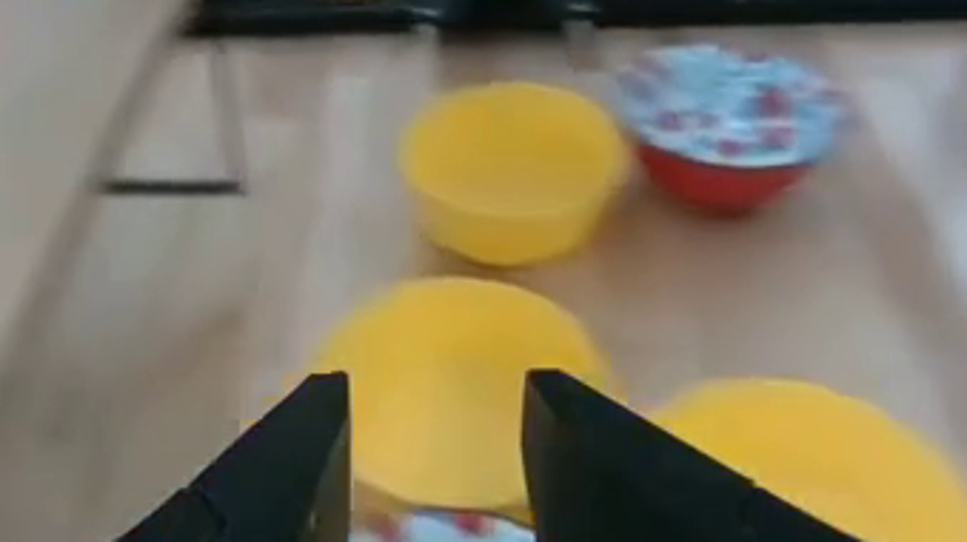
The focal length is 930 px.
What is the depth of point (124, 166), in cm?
58.2
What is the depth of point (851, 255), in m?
0.472
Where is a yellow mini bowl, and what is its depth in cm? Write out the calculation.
Pixel: (514, 149)
Opposite edges: (406, 174), (623, 174)
Span in pixels = 623 - 406 = 217 px
Physical span ≈ 11.5 cm
Distance = focal length · physical span / span in pixels = 930 · 11.5 / 217 = 49.3 cm
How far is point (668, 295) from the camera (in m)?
0.461
